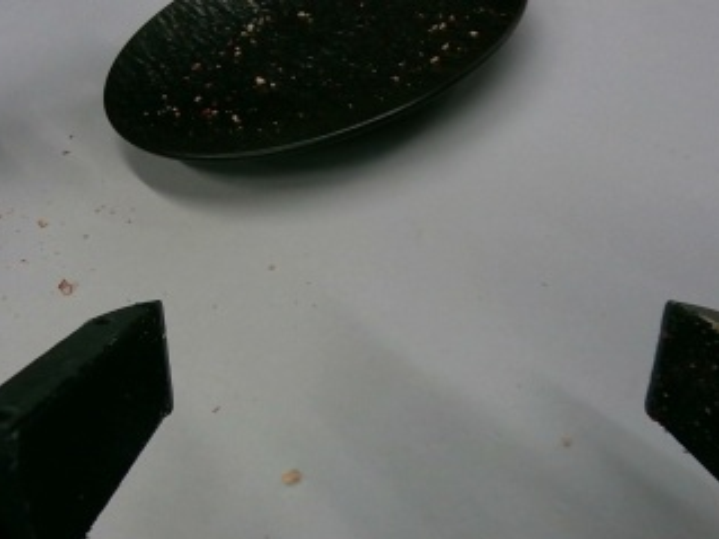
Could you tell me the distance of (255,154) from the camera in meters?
0.176

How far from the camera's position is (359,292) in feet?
0.518

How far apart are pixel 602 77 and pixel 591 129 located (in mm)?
32

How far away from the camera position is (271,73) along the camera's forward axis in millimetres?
238

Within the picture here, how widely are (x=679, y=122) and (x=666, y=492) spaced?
12.8cm

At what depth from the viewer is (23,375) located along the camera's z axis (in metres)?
0.065

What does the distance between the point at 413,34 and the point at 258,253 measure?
12.7 cm

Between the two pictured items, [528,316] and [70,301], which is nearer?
[528,316]

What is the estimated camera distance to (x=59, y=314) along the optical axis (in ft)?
0.599

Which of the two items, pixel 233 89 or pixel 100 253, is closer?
pixel 100 253

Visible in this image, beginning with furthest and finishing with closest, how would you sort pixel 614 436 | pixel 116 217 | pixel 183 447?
1. pixel 116 217
2. pixel 183 447
3. pixel 614 436

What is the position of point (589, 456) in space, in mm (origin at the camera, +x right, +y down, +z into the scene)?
(53, 44, 113)

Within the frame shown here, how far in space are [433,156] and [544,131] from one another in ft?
0.138

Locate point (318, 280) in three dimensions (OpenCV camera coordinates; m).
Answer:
(-0.014, 0.004, 0.164)

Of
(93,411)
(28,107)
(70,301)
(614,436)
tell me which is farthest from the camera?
(28,107)

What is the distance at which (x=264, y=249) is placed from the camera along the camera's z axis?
179 mm

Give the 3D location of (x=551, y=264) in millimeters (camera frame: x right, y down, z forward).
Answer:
(58, -1, 147)

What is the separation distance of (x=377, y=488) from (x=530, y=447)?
3.8 centimetres

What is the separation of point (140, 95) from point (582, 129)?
19.9cm

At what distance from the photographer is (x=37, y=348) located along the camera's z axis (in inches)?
6.88

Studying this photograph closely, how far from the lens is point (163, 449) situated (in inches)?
5.47

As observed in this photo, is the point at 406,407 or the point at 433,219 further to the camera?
the point at 433,219

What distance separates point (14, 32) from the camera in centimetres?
39.3
